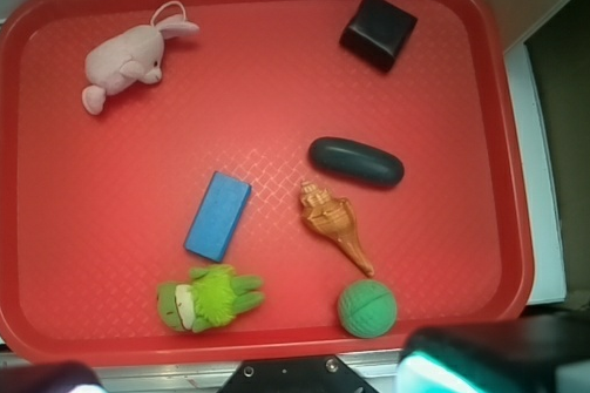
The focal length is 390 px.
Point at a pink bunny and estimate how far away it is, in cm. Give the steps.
Location: (129, 58)
Edge pixels: (82, 92), (192, 23)
Apparent size = sqrt((192 - 82)**2 + (92 - 23)**2) = 130 px
Real size ~ 9.7 cm
Depth = focal length * real size / apparent size = 390 * 9.7 / 130 = 29.1 cm
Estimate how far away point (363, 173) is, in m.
0.28
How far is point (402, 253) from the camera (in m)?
0.29
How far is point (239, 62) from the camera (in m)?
0.31
